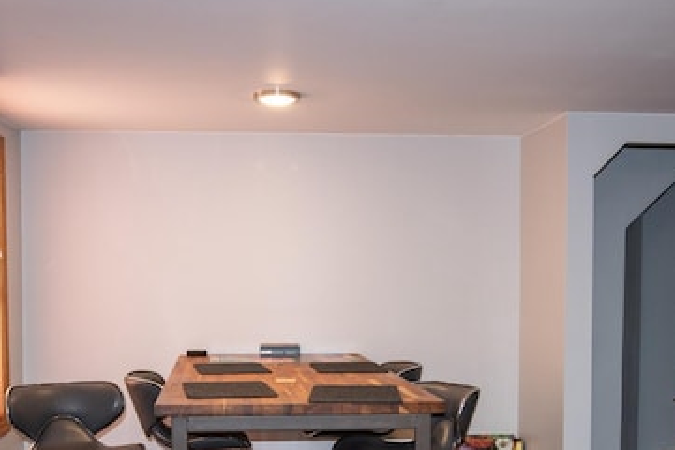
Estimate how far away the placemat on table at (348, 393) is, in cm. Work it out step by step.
Opposite edges: (309, 394), (399, 394)
Physical span: about 30.7 cm
Span in the image = 399 - 309 = 90 px
Focal length: about 900 px
Depth = focal length * physical span / span in the image = 900 * 30.7 / 90 = 307.0 cm
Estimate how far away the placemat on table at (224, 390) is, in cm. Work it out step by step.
Opposite edges: (184, 390), (273, 389)
Physical span: about 31.7 cm
Span in the image = sqrt((273 - 184)^2 + (390 - 389)^2) = 89 px
Depth = focal length * physical span / span in the image = 900 * 31.7 / 89 = 320.6 cm
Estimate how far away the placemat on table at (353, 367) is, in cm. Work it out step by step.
Opposite edges: (311, 368), (383, 366)
Physical span: about 33.3 cm
Span in the image = sqrt((383 - 311)^2 + (368 - 366)^2) = 72 px
Depth = focal length * physical span / span in the image = 900 * 33.3 / 72 = 416.2 cm
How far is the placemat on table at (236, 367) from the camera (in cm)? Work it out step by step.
Opposite edges: (194, 368), (268, 368)
Physical span: about 33.3 cm
Span in the image = 268 - 194 = 74 px
Depth = focal length * physical span / span in the image = 900 * 33.3 / 74 = 405.0 cm
